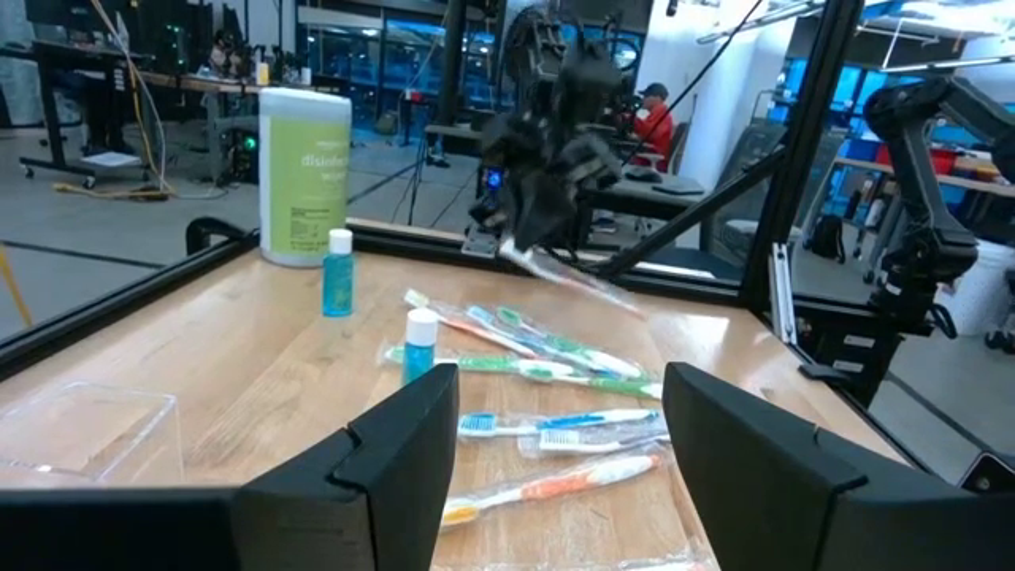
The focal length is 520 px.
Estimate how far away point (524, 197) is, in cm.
52.2
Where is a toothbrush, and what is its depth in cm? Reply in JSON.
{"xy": [614, 470], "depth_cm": 36.9}
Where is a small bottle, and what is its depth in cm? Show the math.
Pixel: (337, 303)
Edge pixels: (337, 229), (337, 316)
Size in the image = 316 − 229 = 87 px
True size ≈ 9.4 cm
Depth = focal length × true size / size in the image = 520 × 9.4 / 87 = 56.2 cm
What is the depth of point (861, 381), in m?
0.782
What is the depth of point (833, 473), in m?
0.060
